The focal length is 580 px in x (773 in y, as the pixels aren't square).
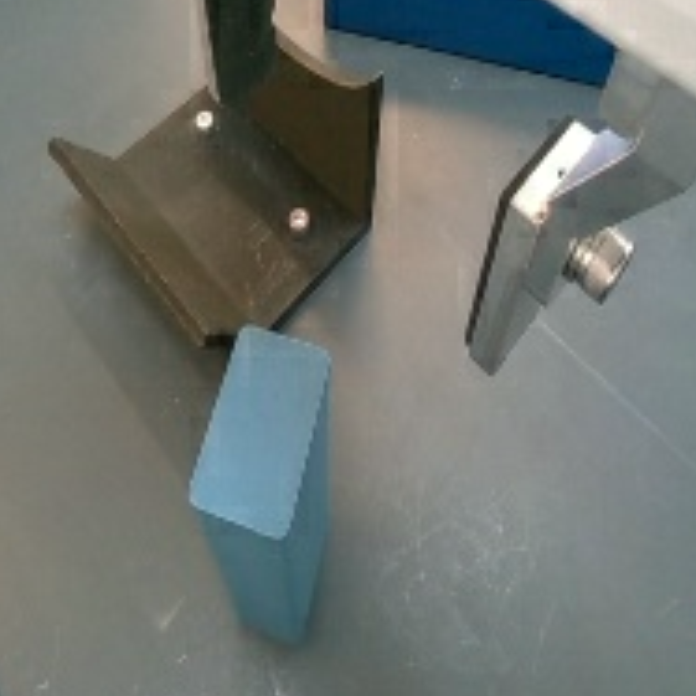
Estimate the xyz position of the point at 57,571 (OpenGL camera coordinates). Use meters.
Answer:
(-0.115, -0.067, -0.230)

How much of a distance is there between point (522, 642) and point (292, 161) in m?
0.203

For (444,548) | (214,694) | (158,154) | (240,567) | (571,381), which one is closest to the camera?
(240,567)

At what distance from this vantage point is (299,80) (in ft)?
0.890

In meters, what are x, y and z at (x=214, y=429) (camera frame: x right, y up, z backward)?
(-0.034, -0.015, -0.147)

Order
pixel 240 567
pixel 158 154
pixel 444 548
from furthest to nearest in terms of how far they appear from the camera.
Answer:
pixel 158 154
pixel 444 548
pixel 240 567

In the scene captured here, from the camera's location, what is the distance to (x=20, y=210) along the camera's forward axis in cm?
29.9

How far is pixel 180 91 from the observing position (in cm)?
33.7

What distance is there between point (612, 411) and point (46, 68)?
34.8 cm

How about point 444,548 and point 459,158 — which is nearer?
point 444,548

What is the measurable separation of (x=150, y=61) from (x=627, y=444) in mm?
307

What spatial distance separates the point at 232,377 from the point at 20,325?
0.574 feet

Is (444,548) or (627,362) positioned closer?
(444,548)

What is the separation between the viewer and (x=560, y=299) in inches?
11.35

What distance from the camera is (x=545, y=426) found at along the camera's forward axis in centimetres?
26.2

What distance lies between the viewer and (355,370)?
0.270m

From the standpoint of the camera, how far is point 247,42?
6.57 inches

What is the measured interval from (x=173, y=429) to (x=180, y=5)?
0.230 meters

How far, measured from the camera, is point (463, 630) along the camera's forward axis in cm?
22.8

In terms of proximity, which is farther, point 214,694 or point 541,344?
point 541,344

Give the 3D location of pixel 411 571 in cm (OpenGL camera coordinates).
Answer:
(2.5, -6.6, -23.6)

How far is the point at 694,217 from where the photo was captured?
1.019 ft

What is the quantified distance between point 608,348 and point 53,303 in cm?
26.7
